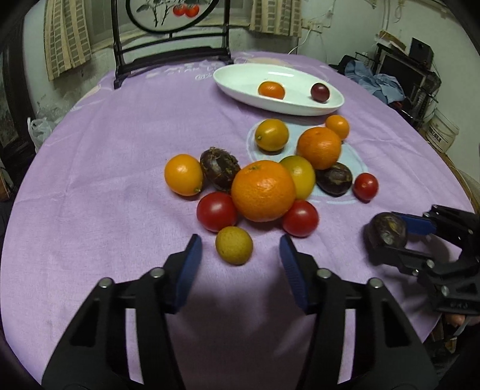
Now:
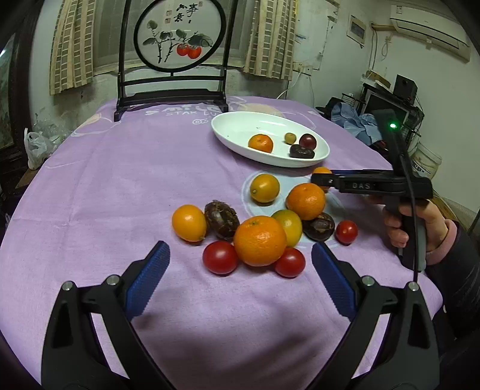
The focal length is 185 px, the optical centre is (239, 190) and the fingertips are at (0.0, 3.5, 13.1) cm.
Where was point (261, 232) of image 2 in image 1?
[262, 178]
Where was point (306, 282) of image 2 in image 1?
[319, 243]
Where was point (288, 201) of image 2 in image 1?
[298, 147]
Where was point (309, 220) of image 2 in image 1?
[323, 169]
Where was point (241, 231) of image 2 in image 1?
[238, 177]
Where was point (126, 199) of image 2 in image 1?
[121, 159]
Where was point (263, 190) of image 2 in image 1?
[270, 136]
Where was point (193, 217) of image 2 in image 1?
[186, 167]
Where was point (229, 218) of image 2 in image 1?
[229, 166]
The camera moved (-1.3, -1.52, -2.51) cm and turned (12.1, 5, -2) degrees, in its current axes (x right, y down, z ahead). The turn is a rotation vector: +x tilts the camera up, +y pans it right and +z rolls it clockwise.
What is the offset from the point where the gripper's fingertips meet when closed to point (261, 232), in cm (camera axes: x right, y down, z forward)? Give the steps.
In image 1: (262, 178)
Lens distortion: small
Without the rotation = (262, 178) rotated by (-12.1, -5, 2) degrees = (246, 218)
Disparity in x = 246 - 261 = -15 px
Pixels from centre = 246 - 239 = 7 px
Depth = (focal length * move right - pixels from centre * move ahead) / disparity = (185 * (-1.3) - 7 * (-2.51)) / (-15) = (-240.5 - (-17.57)) / (-15) = -222.93 / (-15) = 14.9 cm
Right of the camera = (x - centre x) * depth / focal length = (261 - 239) * 14.9 / 185 = 1.8 cm
Down from the camera = (y - centre y) * depth / focal length = (232 - 190) * 14.9 / 185 = 3.4 cm
From the fingertips = (right, down, depth) - fingertips = (1.8, 3.4, 14.9) - (0.0, 3.5, 13.1) = (1.8, -0.1, 1.8) cm
Between the fingers? no
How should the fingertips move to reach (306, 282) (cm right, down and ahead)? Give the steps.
In image 1: (319, 243)
Lens distortion: too large to triangulate
Depth: about 15.5 cm
Right of the camera: about 6.5 cm
Down from the camera: about 8.9 cm
From the fingertips = (right, down, depth) - fingertips = (6.5, 8.9, 15.5) - (0.0, 3.5, 13.1) = (6.5, 5.4, 2.4) cm
Between the fingers? no
